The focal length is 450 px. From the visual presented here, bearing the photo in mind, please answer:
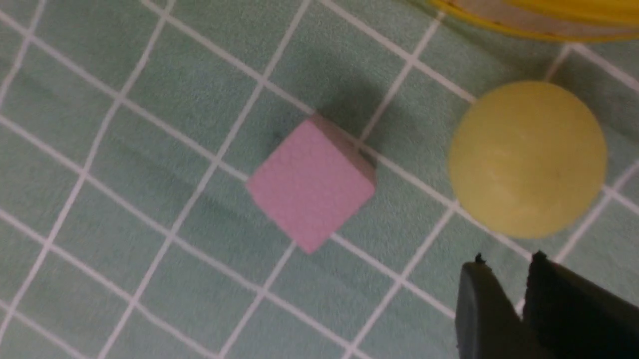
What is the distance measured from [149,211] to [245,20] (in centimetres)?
10.8

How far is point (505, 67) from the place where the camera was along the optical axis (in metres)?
0.19

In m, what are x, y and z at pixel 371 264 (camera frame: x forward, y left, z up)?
(0.212, -0.020, -0.036)

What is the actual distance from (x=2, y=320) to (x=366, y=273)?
0.686ft

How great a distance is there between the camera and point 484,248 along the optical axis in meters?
0.20

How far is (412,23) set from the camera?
198 mm

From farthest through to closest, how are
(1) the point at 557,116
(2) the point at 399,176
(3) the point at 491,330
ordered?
(2) the point at 399,176
(1) the point at 557,116
(3) the point at 491,330

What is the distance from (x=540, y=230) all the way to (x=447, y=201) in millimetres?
41

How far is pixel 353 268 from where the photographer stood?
215mm

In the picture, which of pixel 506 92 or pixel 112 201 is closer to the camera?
pixel 506 92

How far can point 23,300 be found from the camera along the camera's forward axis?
24.8 cm

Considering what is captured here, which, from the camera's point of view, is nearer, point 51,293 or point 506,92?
point 506,92

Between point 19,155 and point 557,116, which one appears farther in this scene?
point 19,155

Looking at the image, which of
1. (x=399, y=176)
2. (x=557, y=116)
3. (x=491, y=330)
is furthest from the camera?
(x=399, y=176)

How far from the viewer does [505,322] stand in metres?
0.09

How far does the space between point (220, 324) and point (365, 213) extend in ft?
0.32

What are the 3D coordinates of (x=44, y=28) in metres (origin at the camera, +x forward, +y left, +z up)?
(0.229, 0.144, 0.081)

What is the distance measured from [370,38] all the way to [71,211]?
0.18 m

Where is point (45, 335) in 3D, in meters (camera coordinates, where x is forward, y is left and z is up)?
(0.250, 0.156, -0.081)

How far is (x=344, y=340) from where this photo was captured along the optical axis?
22.0 cm

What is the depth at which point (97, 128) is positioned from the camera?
233mm

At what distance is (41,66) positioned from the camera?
0.764 ft

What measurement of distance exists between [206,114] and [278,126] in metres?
0.04
